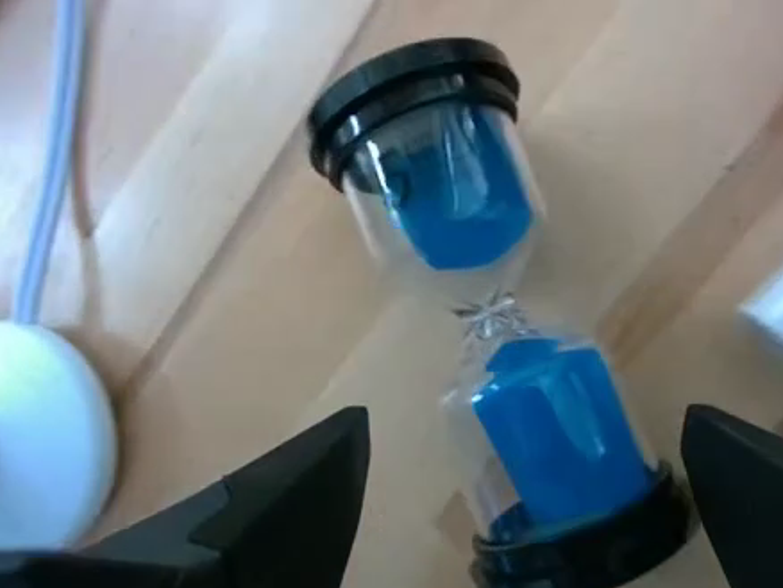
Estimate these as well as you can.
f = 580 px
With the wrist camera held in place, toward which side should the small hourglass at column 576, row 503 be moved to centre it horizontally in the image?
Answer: left
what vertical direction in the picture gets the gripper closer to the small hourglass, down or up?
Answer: down
